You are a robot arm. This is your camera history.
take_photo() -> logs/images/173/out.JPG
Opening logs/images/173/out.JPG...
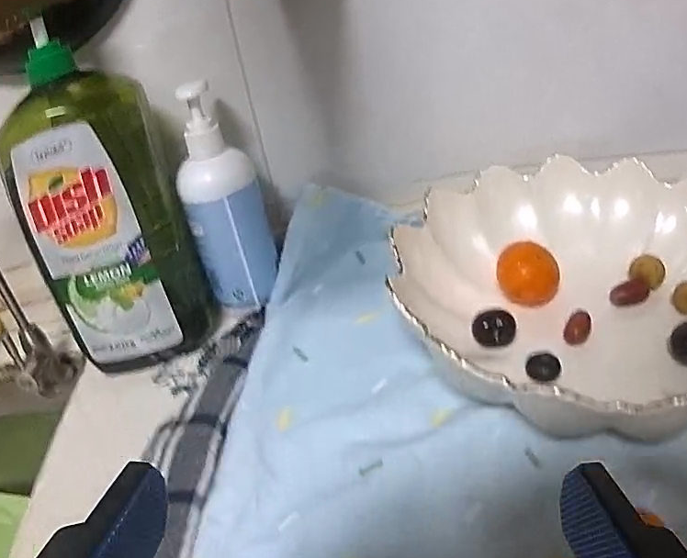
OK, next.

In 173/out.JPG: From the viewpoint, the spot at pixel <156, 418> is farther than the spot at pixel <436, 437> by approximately 2.5 inches.
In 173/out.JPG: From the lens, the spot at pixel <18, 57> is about 14.3 inches away.
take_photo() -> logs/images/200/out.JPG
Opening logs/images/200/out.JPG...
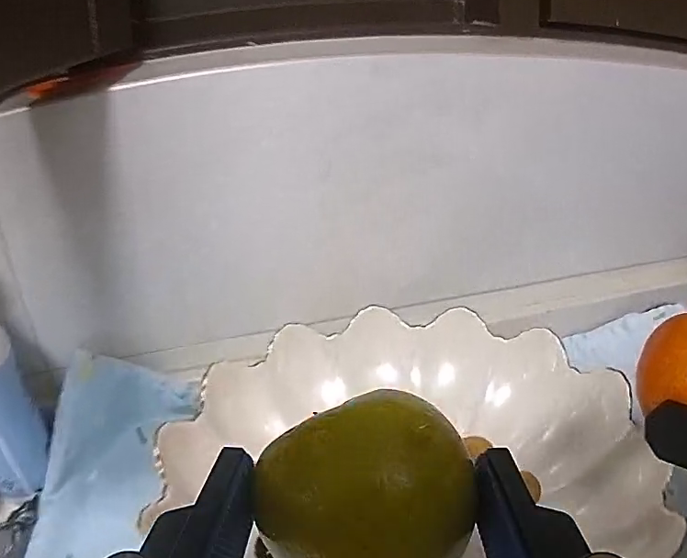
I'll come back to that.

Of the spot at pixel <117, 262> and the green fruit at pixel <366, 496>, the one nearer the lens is the green fruit at pixel <366, 496>.
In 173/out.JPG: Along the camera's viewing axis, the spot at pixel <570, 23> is 15.5 inches out.
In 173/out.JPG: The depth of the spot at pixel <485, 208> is 17.2 inches.
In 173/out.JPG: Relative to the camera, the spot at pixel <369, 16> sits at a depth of 15.5 inches.
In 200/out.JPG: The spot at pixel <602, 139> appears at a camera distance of 15.8 inches.
